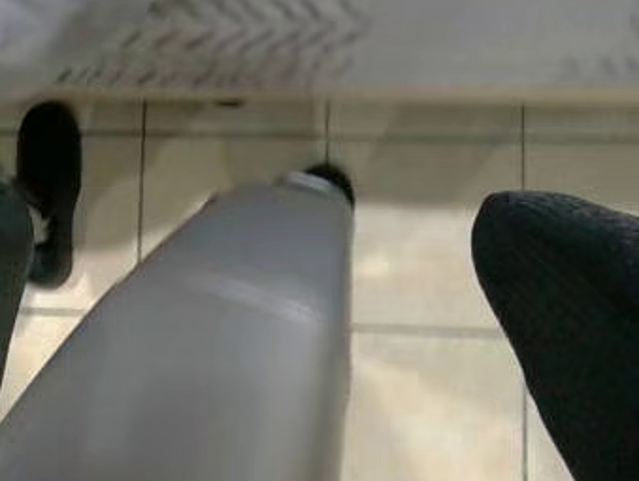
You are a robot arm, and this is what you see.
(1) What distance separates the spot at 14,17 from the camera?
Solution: 11.5 inches
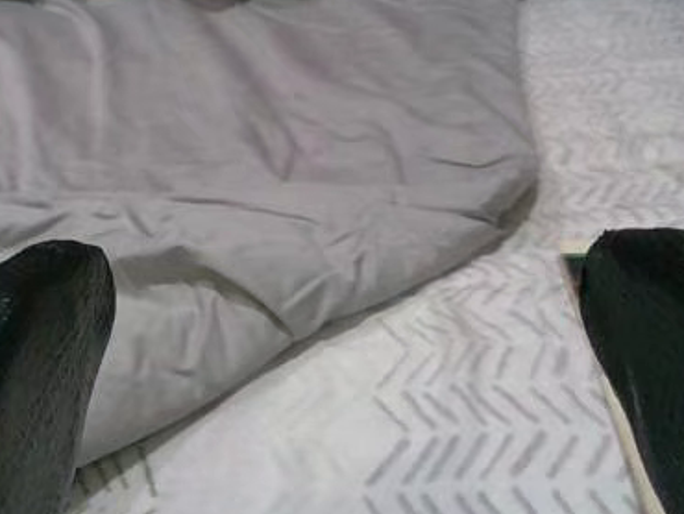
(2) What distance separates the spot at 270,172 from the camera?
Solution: 28.0 inches
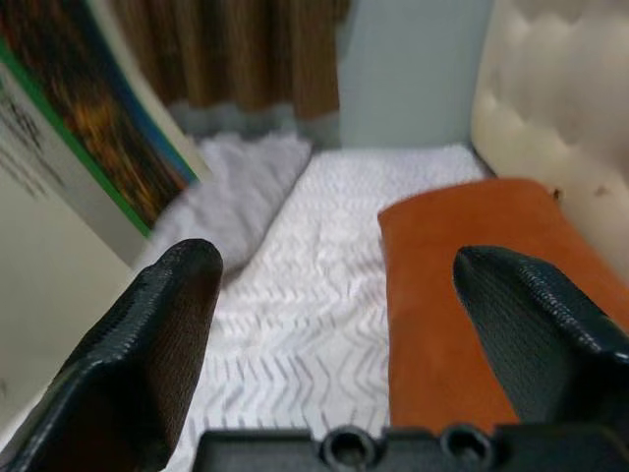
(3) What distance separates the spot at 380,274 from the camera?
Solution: 22.3 inches
